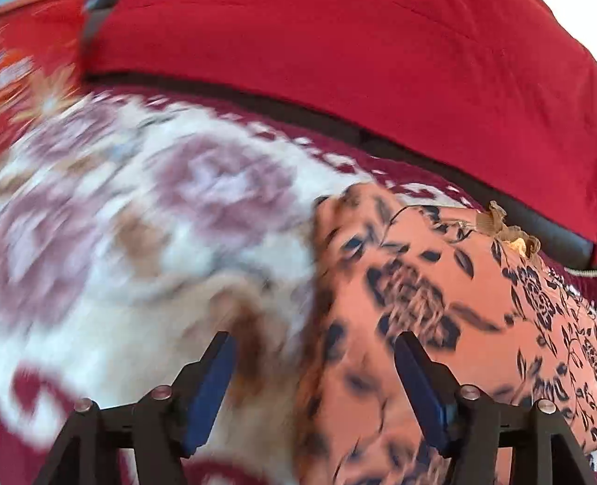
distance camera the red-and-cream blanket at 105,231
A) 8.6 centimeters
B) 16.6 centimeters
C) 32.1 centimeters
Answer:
B
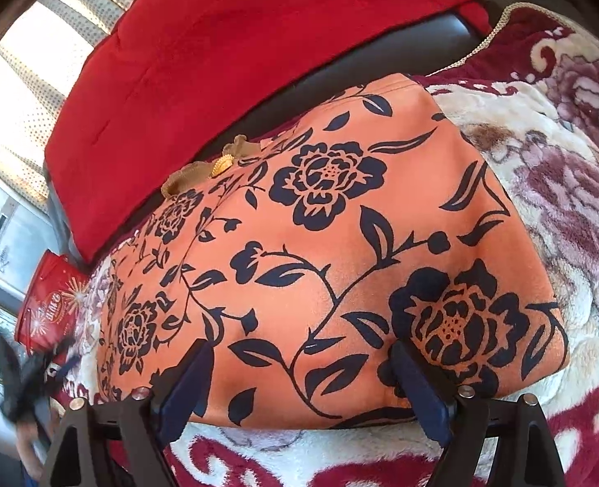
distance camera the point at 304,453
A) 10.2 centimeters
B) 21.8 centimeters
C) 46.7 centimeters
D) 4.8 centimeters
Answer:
A
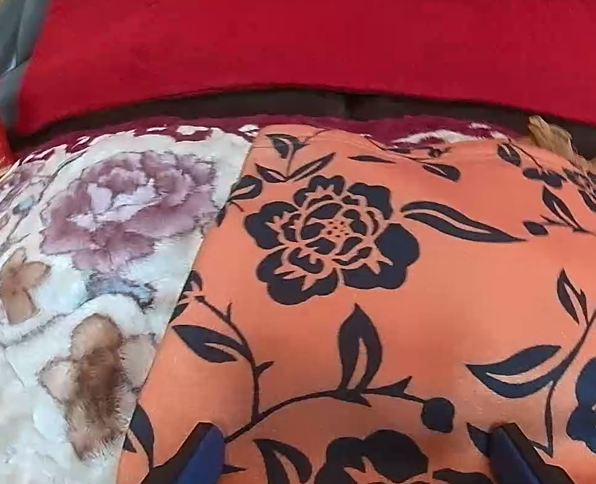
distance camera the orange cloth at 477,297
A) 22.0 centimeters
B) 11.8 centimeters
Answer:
B
